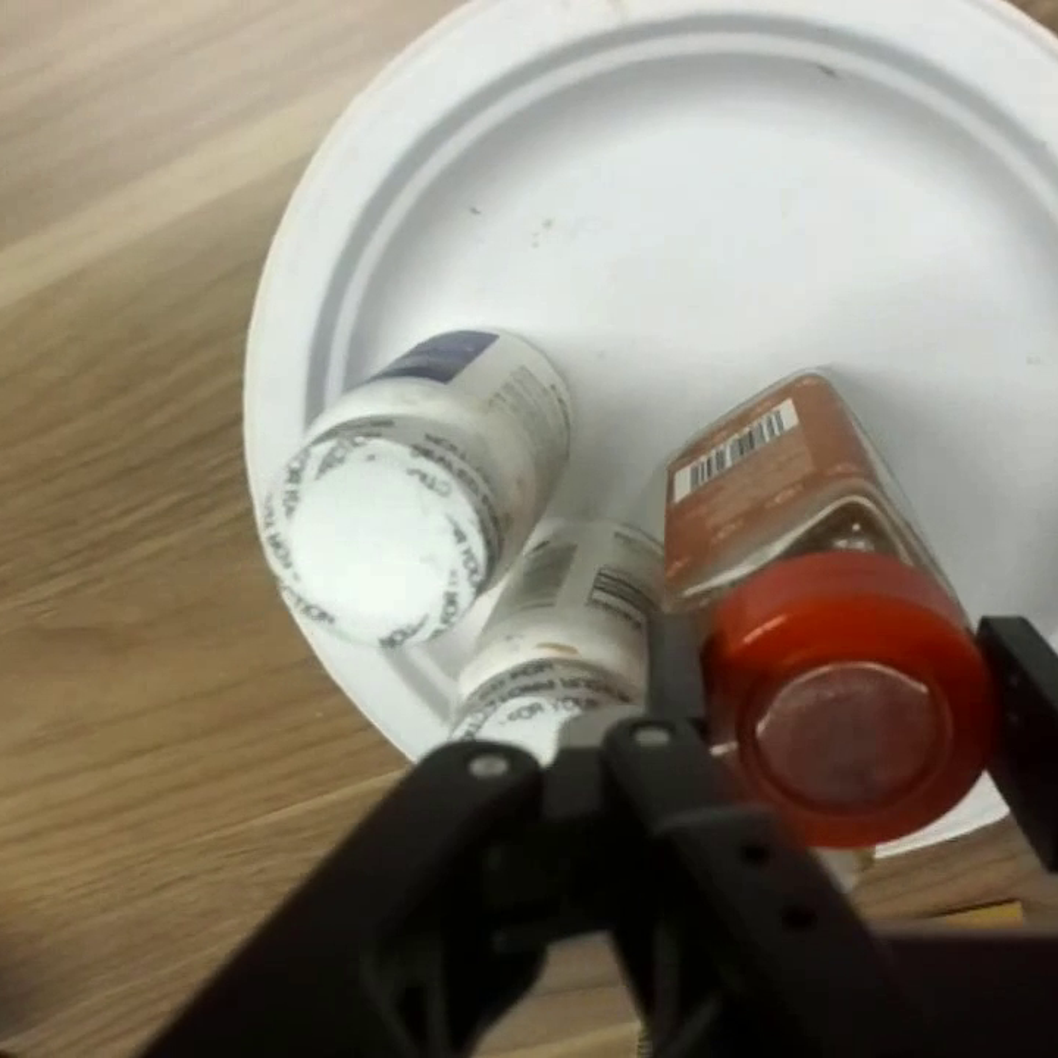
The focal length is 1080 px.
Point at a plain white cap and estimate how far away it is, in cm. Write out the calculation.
Position in the image: (382, 534)
Endpoints: (315, 476), (463, 615)
Size in pixels = sqrt((463 - 315)^2 + (615 - 476)^2) = 203 px
Actual size ≈ 3.4 cm
Depth = focal length * actual size / size in pixels = 1080 * 3.4 / 203 = 18.1 cm
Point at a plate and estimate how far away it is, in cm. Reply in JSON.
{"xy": [735, 193], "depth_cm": 23.5}
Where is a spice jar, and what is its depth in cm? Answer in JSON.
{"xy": [853, 710], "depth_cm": 14.8}
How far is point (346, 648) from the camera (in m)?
0.265
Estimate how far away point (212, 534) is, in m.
0.282
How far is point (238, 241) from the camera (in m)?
0.253
